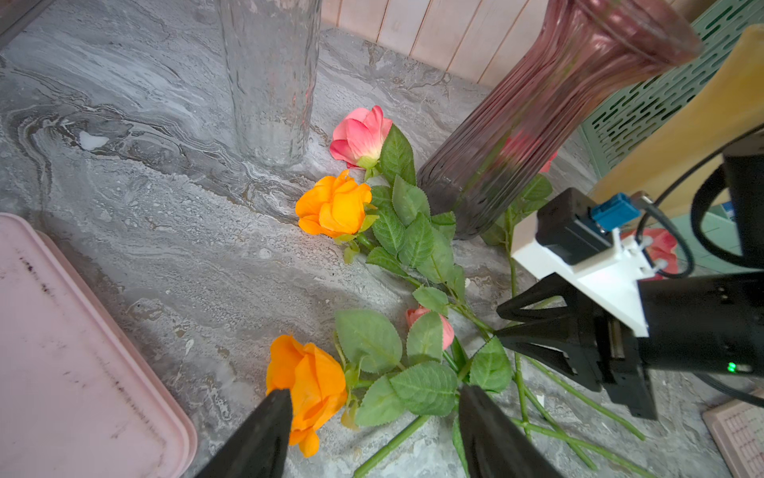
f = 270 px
What is the up/down distance the TCP must travel in the tool frame to align with the pink rose at (359, 136)? (Unit: cm)
up by 6
On which side, left or right, of the fingers is the pink rose at (359, 136)?
left
Vertically, in the tool's frame, how far is it from the tool tip's line to the green flower stem at (415, 425)? (Unit: cm)
down by 13
Should the end effector go left or right so it's aligned with the green flower stem at (415, 425)?
right
Is the pink rose at (359, 136) still farther away than 20cm along the line the tool tip is pointing? Write 1 for yes and 0 for no.
1
How far ahead of the fingertips, along the gripper's axis, is the green flower stem at (415, 425)? (Unit: cm) Number only.
7
